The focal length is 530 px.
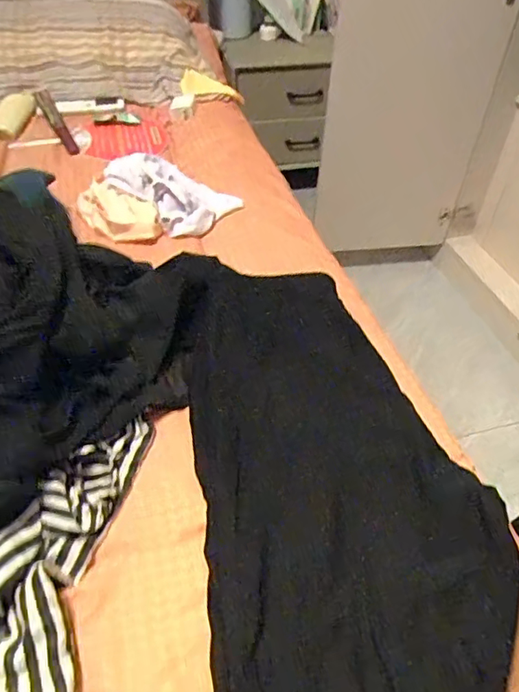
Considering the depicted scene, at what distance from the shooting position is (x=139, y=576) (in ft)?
1.583

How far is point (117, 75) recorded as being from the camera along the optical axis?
4.470ft

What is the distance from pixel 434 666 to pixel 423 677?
1.2cm

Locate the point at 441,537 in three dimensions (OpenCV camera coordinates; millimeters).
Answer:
(170, 179, 498)

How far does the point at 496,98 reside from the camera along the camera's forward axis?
52.66 inches

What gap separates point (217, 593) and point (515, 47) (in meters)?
1.363

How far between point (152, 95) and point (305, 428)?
109.6 cm

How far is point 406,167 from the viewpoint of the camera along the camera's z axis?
1373mm

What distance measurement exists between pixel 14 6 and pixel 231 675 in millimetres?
1731

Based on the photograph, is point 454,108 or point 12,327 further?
point 454,108

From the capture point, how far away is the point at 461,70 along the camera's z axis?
1.221m

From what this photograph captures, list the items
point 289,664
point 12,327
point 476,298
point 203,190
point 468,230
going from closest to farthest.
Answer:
1. point 289,664
2. point 12,327
3. point 203,190
4. point 476,298
5. point 468,230

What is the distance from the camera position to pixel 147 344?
2.136 ft

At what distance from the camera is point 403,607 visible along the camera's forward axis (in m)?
0.459

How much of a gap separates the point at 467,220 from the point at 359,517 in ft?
4.400

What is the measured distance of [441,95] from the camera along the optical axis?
124.3 centimetres

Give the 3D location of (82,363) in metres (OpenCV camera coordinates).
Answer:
(-0.202, 0.020, 0.608)

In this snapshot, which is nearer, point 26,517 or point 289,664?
point 289,664

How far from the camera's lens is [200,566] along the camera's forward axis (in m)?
0.489

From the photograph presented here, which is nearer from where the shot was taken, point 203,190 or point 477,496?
point 477,496

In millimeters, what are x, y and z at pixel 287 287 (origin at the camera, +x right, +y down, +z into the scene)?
(38, -79, 720)

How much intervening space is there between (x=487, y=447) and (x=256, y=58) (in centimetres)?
147.7

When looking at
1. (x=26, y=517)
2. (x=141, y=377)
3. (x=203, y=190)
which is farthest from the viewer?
(x=203, y=190)
